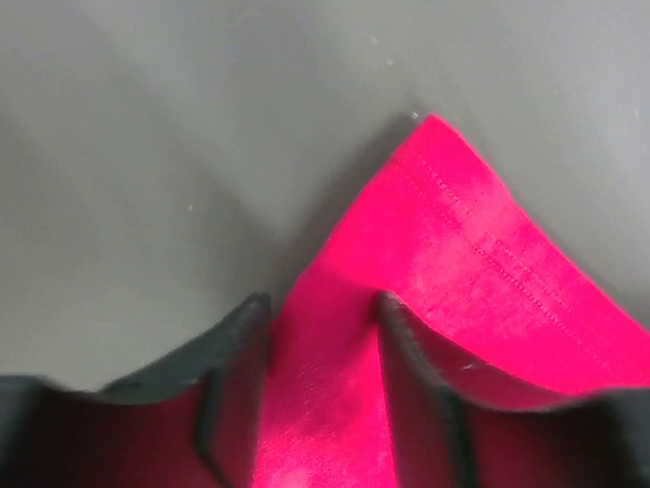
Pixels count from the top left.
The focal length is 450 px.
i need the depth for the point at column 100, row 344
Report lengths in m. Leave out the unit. 0.147
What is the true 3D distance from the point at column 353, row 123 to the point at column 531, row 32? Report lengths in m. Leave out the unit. 0.065
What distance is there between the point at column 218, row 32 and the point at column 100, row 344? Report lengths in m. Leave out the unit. 0.107
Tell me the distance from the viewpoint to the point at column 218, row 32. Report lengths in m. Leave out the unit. 0.129
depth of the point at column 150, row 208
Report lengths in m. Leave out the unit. 0.139
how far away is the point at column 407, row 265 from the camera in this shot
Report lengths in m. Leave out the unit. 0.142
